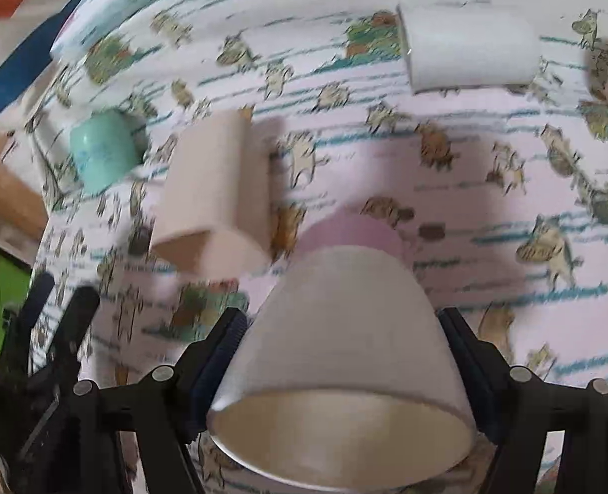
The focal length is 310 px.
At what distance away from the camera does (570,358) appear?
0.12m

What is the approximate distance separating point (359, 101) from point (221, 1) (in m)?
0.17

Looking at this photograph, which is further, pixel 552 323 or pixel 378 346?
pixel 552 323

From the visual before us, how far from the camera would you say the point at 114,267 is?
0.911 feet

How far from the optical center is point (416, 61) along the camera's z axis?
18.0 cm

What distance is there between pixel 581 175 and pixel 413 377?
0.21 metres

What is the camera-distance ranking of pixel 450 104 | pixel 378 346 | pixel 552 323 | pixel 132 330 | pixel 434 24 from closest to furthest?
pixel 378 346 → pixel 552 323 → pixel 434 24 → pixel 450 104 → pixel 132 330

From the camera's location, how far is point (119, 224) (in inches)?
11.91

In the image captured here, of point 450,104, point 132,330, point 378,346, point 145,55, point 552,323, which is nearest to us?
point 378,346

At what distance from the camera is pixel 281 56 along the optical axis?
0.28 meters

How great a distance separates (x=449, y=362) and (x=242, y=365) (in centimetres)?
5.3

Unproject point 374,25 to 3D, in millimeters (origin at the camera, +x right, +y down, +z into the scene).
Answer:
(62, -215, 236)

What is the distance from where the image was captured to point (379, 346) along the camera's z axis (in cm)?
6.7

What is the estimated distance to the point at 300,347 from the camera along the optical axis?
69 millimetres

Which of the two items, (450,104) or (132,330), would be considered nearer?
(450,104)

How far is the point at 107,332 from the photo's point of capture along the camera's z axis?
248mm

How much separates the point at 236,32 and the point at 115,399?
31.5 centimetres

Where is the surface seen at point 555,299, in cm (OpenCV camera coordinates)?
(14.3, 3.3, 13.1)

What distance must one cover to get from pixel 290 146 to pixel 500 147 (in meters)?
0.17

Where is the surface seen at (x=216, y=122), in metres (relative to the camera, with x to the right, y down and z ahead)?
(-0.064, -0.085, 0.197)

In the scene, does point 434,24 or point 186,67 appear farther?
point 186,67

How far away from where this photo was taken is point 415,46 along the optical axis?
0.17m

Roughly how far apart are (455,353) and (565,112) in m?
0.24
